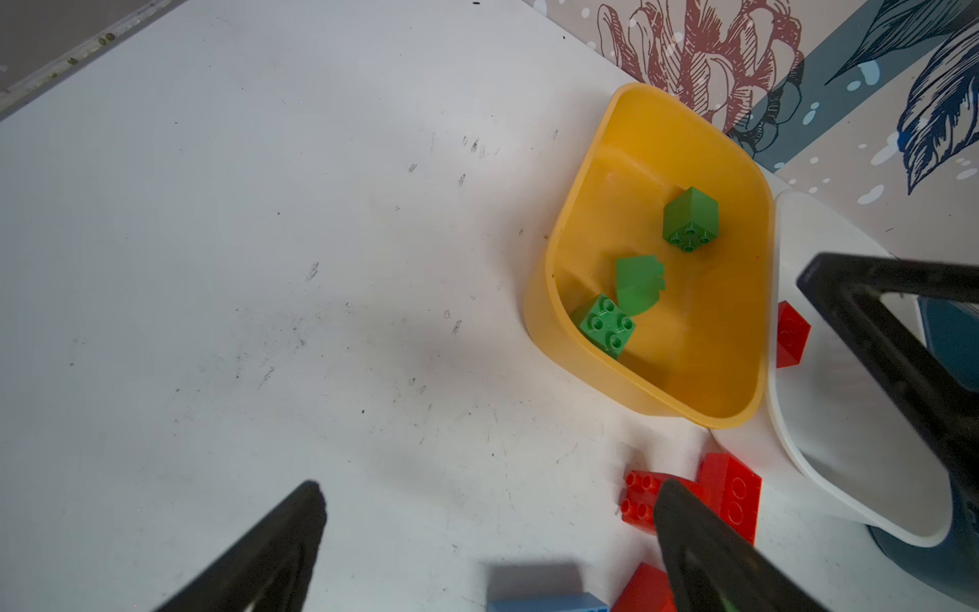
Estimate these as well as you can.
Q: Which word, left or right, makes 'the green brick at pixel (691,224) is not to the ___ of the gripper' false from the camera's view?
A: right
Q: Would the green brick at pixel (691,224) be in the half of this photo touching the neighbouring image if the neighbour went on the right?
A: yes
